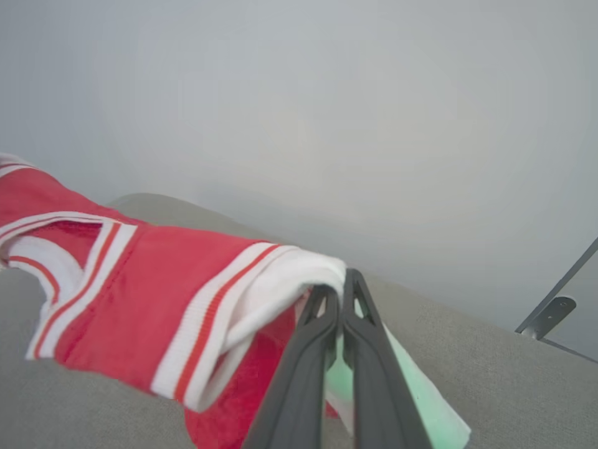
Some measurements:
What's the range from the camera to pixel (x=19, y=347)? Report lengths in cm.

42.7 centimetres.

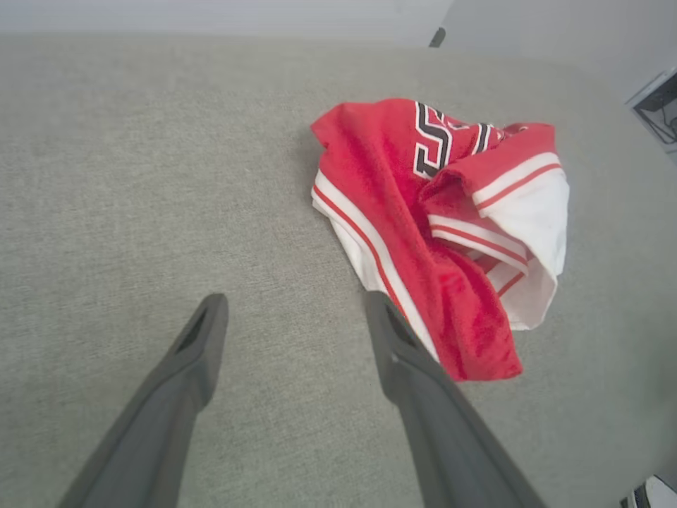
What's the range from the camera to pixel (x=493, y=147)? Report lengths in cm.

22.3 centimetres.

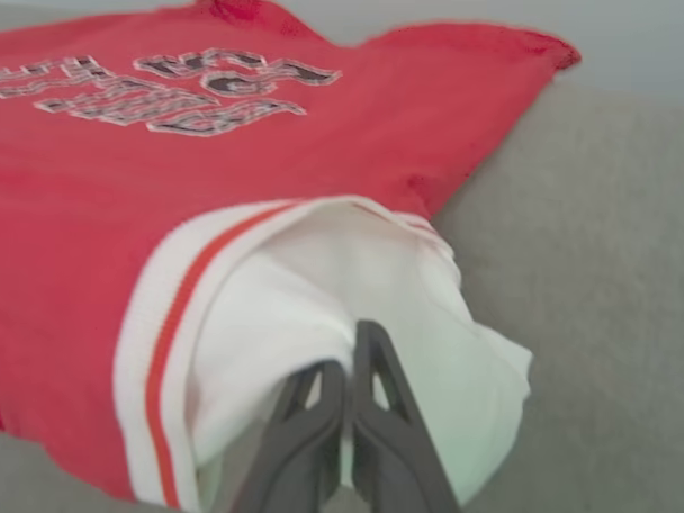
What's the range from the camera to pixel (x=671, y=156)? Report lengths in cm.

28.8 centimetres.

